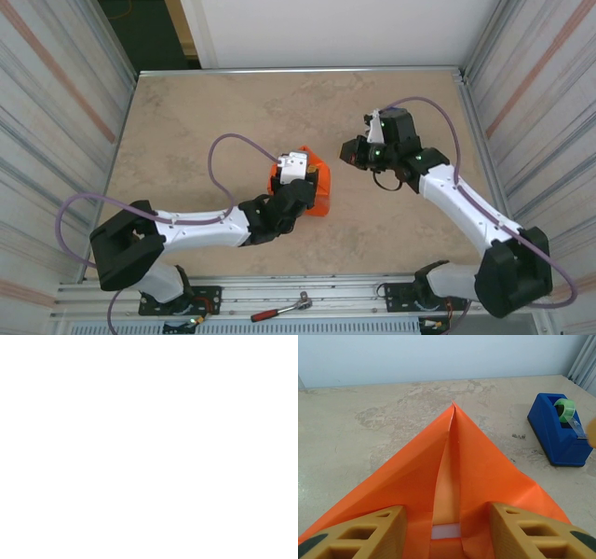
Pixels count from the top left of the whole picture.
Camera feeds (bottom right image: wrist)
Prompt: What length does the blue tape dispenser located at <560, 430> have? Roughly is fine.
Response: Approx. 158 millimeters

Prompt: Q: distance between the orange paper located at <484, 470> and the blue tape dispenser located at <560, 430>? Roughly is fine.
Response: Approx. 303 millimeters

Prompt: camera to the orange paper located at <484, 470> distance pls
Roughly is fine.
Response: Approx. 88 millimeters

